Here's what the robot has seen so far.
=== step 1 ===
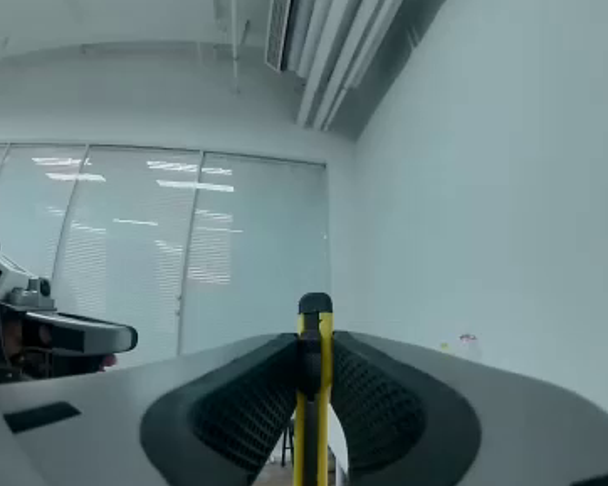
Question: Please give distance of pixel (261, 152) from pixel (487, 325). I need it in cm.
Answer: About 212.7cm, straight-line.

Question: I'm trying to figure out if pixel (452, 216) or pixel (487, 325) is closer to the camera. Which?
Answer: Looks like pixel (487, 325).

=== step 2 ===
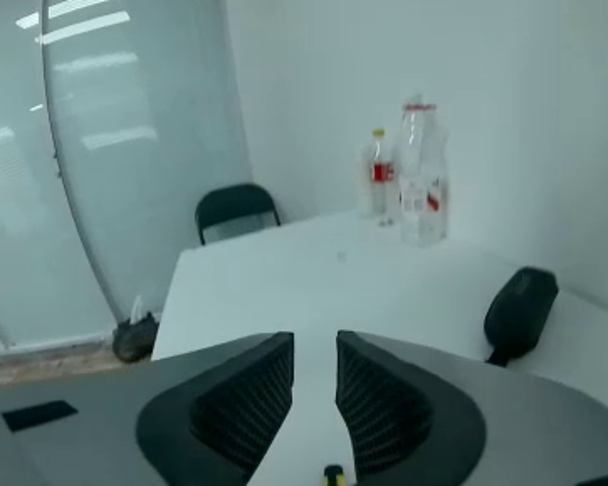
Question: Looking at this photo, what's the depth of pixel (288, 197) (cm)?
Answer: The depth is 148.1cm.

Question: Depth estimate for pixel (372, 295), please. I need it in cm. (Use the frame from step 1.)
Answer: 184.6cm.

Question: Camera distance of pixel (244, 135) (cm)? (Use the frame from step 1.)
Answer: Approximately 225.3cm.

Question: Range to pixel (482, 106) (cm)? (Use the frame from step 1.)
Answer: The camera is 83.4cm from pixel (482, 106).

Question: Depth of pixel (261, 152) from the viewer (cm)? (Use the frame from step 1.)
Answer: Roughly 222.8cm from the viewpoint.

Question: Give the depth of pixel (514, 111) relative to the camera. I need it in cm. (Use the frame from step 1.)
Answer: Looks like 68.0cm.

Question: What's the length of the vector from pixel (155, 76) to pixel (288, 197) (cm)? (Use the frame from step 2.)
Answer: About 106.5cm.

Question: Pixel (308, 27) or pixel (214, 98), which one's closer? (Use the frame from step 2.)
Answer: That would be pixel (308, 27).

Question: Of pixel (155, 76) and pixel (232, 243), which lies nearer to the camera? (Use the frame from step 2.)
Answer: Pixel (232, 243).

